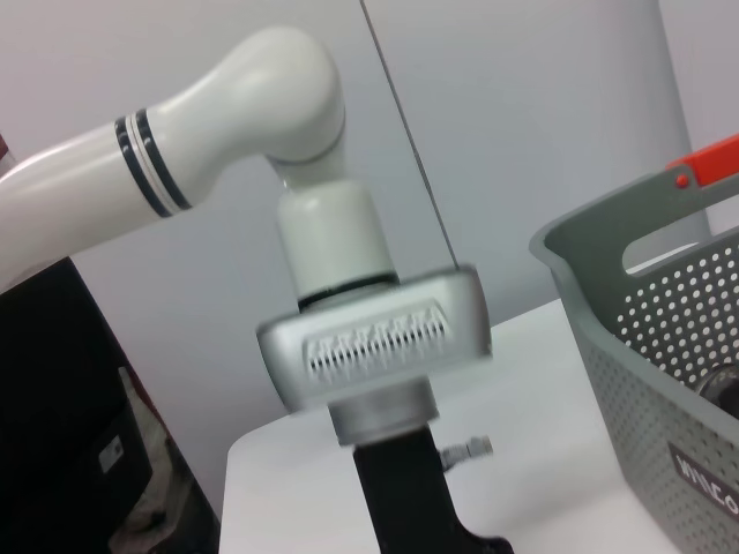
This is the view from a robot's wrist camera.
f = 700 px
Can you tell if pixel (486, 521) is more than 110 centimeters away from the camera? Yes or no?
No

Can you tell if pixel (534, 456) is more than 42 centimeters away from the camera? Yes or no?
Yes

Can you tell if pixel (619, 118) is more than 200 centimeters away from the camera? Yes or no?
No

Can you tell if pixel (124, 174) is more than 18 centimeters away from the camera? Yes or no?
Yes

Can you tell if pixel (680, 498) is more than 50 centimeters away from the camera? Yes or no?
No

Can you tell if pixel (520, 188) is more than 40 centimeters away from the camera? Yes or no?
Yes

